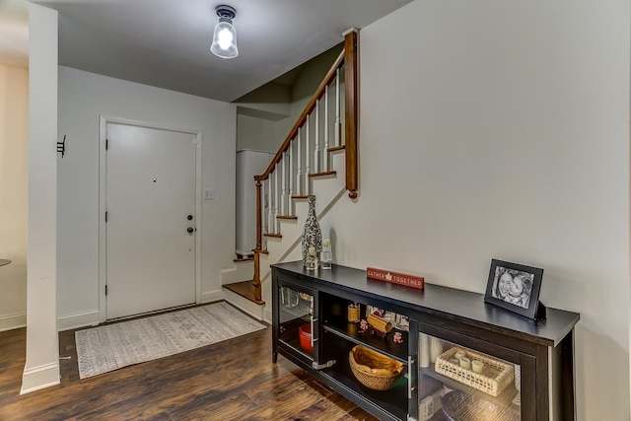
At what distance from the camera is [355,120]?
2.35m

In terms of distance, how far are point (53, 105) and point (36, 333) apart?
146 cm

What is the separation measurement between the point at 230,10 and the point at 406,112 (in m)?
1.29

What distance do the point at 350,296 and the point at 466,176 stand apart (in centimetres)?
91

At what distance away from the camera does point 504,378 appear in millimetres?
1312

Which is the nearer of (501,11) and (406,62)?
(501,11)

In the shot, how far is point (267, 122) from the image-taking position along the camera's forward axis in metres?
4.79

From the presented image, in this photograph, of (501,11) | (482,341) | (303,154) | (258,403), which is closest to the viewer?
(482,341)

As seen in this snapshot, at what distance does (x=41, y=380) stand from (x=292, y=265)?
1.73 m

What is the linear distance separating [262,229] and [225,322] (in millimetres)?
1035

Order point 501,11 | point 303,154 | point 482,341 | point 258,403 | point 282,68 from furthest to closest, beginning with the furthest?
point 303,154
point 282,68
point 258,403
point 501,11
point 482,341

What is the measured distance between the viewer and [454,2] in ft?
5.97

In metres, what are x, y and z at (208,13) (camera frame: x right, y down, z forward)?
(-0.69, -1.27, 2.11)

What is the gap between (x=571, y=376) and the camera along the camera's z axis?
1381mm

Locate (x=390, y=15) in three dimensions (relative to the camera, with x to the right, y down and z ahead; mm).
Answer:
(492, -1272, 2137)

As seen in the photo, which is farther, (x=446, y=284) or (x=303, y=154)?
(x=303, y=154)

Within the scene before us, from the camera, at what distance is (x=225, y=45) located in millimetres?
2090

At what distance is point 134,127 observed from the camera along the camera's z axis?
11.2ft

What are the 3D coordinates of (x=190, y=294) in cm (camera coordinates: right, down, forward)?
(-144, 97, 378)

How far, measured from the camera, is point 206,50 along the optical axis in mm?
2652

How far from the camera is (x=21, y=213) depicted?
3062 millimetres

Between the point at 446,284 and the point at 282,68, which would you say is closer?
the point at 446,284

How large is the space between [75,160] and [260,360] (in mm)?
2526
